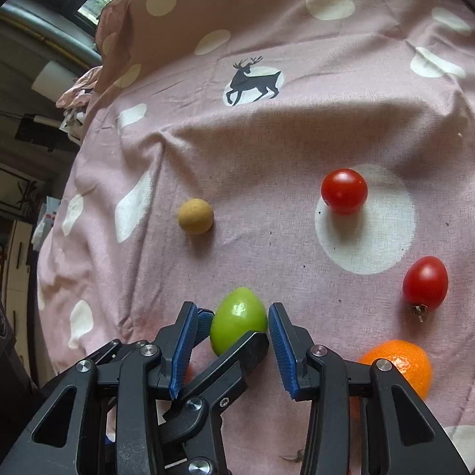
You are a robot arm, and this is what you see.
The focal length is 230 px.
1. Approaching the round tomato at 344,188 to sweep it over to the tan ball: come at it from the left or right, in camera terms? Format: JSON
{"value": "right"}
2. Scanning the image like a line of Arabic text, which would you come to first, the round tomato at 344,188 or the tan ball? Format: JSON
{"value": "the round tomato"}
